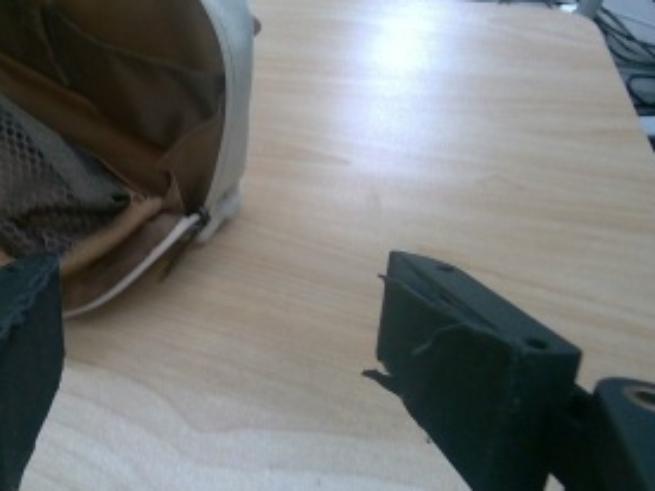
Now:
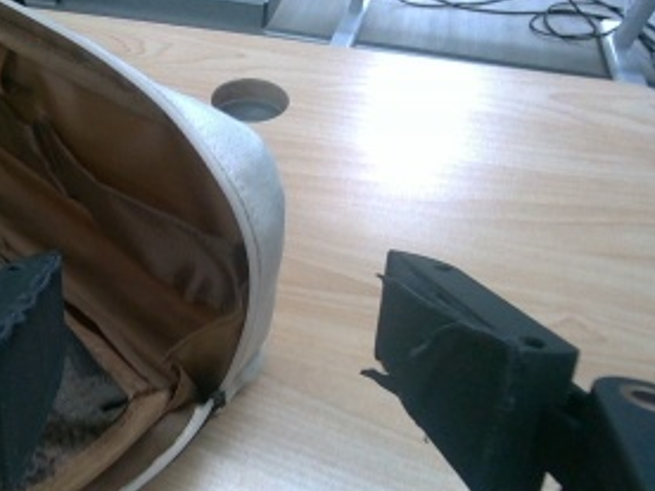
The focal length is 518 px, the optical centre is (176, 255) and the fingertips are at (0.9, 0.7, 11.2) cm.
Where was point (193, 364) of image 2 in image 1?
[182, 179]
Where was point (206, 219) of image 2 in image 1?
[189, 56]
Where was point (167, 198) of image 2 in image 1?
[158, 46]
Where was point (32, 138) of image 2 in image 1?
[39, 22]
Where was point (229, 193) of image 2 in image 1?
[209, 12]
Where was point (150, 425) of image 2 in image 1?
[147, 219]
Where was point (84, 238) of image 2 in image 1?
[84, 125]
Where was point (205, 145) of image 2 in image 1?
out of view
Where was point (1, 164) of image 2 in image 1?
[7, 73]
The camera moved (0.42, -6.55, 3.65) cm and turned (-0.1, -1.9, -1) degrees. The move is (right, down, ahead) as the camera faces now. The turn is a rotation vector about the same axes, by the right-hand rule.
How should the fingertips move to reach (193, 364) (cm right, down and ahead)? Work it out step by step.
Same point in image 1: (182, 179)
Lens distortion: small
Corrected for the turn = (182, 179) rotated by (0.1, 1.9, 1) degrees = (201, 178)
Shift in y = 178 - 364 = -186 px
Pixels from centre = 178 - 255 = -77 px
Depth = (focal length * move down - pixels from centre * move ahead) / shift = (518 * (-6.55) - (-77) * 3.65) / (-186) = (-3392.9 - (-281.05)) / (-186) = -3111.85 / (-186) = 16.7 cm
Right of the camera = (x - centre x) * depth / focal length = (193 - 176) * 16.7 / 518 = 0.5 cm
Down from the camera = (y - centre y) * depth / focal length = (364 - 255) * 16.7 / 518 = 3.5 cm
From the fingertips = (right, down, depth) - fingertips = (0.5, 3.5, 16.7) - (0.9, 0.7, 11.2) = (-0.4, 2.8, 5.5) cm
Would the fingertips close on that exact spot? no
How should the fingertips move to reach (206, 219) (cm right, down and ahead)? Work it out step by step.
Same point in image 1: (189, 56)
Lens distortion: small
Corrected for the turn = (189, 56) rotated by (0.1, 1.9, 1) degrees = (210, 55)
Shift in y = 55 - 219 = -164 px
Pixels from centre = 55 - 255 = -200 px
Depth = (focal length * move down - pixels from centre * move ahead) / shift = (518 * (-6.55) - (-200) * 3.65) / (-164) = (-3392.9 - (-730)) / (-164) = -2662.9 / (-164) = 16.2 cm
Right of the camera = (x - centre x) * depth / focal length = (206 - 176) * 16.2 / 518 = 0.9 cm
Down from the camera = (y - centre y) * depth / focal length = (219 - 255) * 16.2 / 518 = -1.1 cm
From the fingertips = (right, down, depth) - fingertips = (0.9, -1.1, 16.2) - (0.9, 0.7, 11.2) = (0.0, -1.8, 5.0) cm
Would the fingertips close on that exact spot? no
